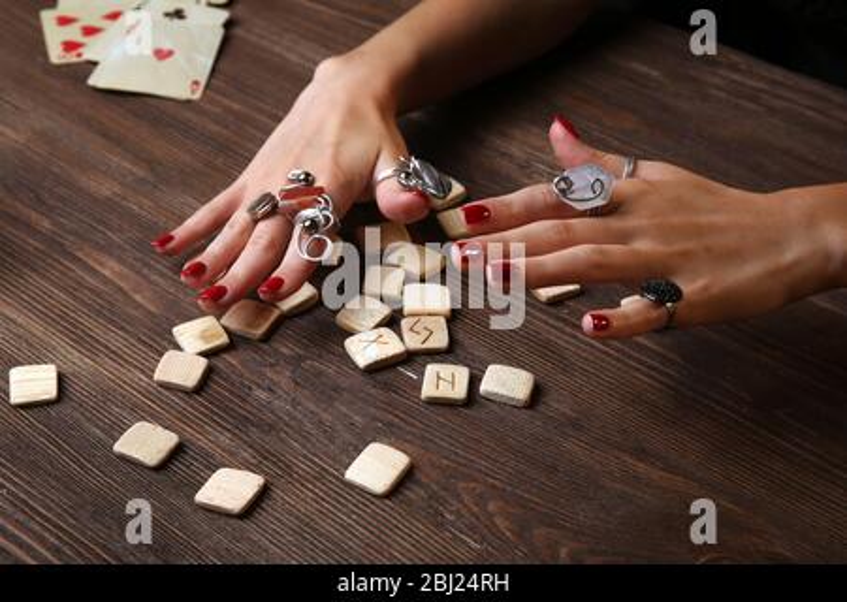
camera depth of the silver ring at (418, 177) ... 789 mm.
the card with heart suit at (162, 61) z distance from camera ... 908 mm.
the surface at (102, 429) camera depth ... 708 mm.
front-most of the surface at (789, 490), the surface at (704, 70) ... The surface at (789, 490).
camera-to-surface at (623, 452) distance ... 702 mm.
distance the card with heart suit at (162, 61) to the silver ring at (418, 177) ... 209 mm.
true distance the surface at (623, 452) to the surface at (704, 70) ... 301 mm.
